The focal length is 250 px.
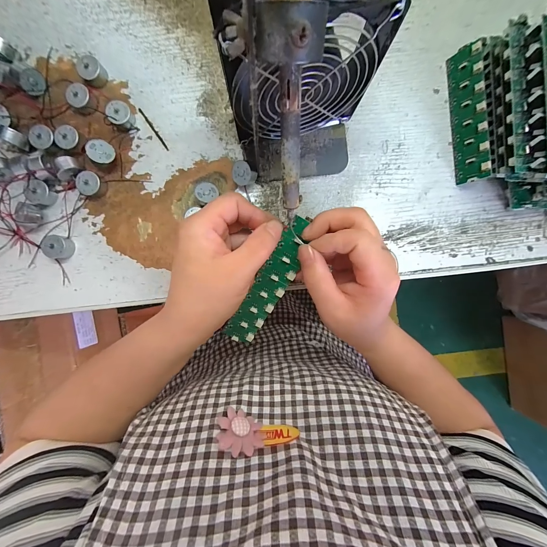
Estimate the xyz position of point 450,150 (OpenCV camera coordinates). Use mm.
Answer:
(194, -135, 269)

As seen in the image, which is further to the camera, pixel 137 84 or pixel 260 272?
pixel 137 84

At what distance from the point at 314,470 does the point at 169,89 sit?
373 mm

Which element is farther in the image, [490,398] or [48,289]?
[490,398]

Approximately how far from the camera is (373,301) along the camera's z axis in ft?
0.589

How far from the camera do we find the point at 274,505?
0.149 meters

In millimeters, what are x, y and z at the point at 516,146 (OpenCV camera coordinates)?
(225, -118, 226)

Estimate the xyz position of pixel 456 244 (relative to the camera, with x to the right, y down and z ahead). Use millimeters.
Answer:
(201, -32, 269)

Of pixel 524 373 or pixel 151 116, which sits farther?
pixel 524 373

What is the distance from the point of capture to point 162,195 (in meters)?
0.262

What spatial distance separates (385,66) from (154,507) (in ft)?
1.422

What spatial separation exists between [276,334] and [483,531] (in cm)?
27.1

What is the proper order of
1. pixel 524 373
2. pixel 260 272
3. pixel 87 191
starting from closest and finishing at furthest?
pixel 260 272
pixel 87 191
pixel 524 373

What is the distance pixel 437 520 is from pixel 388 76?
387 mm

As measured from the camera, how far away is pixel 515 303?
0.856 metres

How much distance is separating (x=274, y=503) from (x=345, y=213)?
0.652ft

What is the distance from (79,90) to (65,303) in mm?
216

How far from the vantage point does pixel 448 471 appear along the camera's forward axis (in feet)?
0.574

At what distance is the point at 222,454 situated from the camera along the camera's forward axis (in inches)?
7.07

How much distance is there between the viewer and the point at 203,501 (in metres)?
0.158

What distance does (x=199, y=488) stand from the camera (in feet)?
0.531

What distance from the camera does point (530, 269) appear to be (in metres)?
0.786

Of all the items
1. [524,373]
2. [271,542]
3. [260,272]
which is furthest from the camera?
[524,373]
